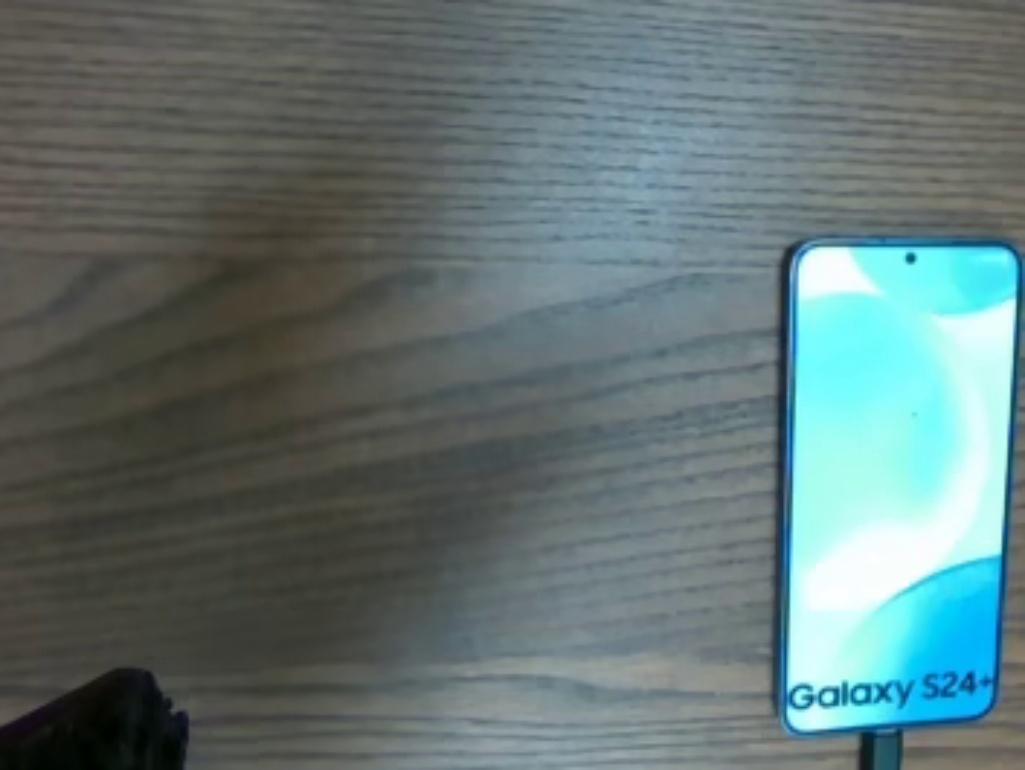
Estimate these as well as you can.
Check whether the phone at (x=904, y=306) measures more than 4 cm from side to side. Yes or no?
Yes
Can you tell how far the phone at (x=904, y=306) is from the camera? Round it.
I'd estimate 29 cm.
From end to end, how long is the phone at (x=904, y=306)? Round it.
Estimated 16 cm.
